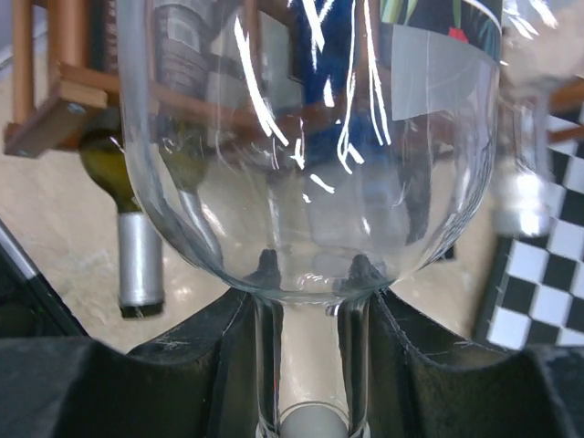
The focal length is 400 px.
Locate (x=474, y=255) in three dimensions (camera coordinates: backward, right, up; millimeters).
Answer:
(-416, 197, -39)

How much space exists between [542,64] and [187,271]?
357 millimetres

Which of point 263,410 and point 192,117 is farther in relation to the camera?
point 192,117

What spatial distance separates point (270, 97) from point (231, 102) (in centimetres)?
1.2

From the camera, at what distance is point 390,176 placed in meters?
0.13

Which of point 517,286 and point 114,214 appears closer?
point 517,286

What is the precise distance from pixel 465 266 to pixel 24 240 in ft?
1.54

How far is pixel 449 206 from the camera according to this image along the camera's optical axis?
0.451 ft

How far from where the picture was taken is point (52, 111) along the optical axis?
20.6 cm

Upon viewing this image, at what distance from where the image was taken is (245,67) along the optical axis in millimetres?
123

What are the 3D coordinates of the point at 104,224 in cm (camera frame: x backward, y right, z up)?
(-43.1, -19.8, -0.5)

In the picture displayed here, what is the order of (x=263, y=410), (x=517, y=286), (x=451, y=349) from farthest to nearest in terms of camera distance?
(x=517, y=286) → (x=263, y=410) → (x=451, y=349)

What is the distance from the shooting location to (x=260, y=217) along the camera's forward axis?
0.432 ft

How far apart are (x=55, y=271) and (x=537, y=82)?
45.8 centimetres

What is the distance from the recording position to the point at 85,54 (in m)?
0.20

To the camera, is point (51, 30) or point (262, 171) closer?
point (262, 171)

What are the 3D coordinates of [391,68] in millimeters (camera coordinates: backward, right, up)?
(-122, 31, 47)

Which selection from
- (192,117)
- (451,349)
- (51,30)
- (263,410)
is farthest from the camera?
(51,30)

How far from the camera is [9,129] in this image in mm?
263

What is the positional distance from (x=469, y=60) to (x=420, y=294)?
12.84 inches

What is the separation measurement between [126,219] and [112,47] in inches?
4.03

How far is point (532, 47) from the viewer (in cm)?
19.1

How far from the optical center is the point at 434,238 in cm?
13.9
